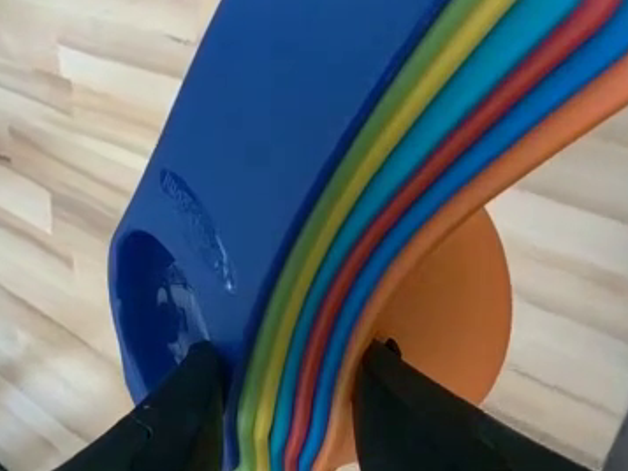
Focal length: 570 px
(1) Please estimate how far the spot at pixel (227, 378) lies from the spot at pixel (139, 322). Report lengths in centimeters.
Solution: 5.2 centimeters
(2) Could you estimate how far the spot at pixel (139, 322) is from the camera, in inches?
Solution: 5.5 inches
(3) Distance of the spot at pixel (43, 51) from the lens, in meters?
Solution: 0.402 meters
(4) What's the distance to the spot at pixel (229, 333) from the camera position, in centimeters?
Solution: 9.6 centimeters
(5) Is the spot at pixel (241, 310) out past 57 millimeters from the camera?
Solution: Yep
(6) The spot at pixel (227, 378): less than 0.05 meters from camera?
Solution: Nope
